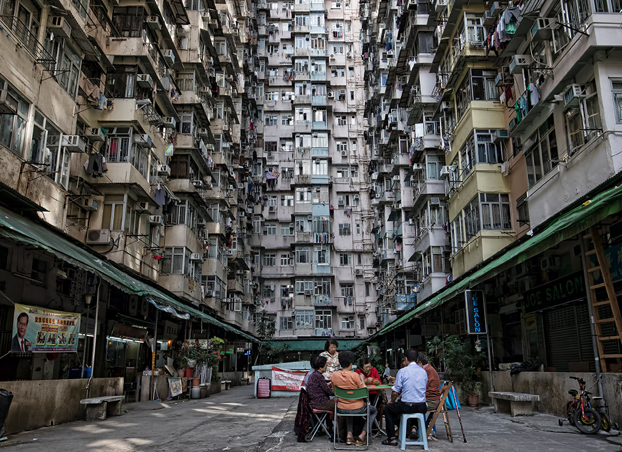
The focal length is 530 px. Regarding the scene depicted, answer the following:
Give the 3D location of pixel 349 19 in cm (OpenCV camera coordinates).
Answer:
(433, -2316, 5975)

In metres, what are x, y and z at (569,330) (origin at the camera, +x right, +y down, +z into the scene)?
(7.01, 2.83, 14.43)

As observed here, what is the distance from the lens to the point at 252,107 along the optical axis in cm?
5031

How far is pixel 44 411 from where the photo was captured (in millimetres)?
10859

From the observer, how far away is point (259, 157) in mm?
53469

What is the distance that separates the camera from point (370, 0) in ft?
159

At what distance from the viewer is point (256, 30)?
53.5 meters

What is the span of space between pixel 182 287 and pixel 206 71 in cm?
1237

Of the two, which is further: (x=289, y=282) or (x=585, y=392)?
(x=289, y=282)

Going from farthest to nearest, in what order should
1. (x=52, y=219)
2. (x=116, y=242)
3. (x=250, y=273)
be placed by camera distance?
(x=250, y=273)
(x=116, y=242)
(x=52, y=219)

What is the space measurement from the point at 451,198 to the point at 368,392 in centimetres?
1620

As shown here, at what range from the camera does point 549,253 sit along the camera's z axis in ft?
48.1

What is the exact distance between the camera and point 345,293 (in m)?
51.5

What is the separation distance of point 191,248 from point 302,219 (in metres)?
24.6

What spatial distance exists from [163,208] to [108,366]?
8.20 meters

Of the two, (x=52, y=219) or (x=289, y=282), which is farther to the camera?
(x=289, y=282)

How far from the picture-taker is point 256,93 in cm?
5500

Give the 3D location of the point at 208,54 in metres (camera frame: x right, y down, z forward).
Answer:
(-6.23, -10.38, 32.19)

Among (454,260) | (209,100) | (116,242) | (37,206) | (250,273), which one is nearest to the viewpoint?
(37,206)

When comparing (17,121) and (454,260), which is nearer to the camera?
(17,121)

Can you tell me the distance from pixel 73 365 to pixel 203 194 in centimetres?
1615

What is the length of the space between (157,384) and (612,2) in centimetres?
1775

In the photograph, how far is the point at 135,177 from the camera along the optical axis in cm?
2000
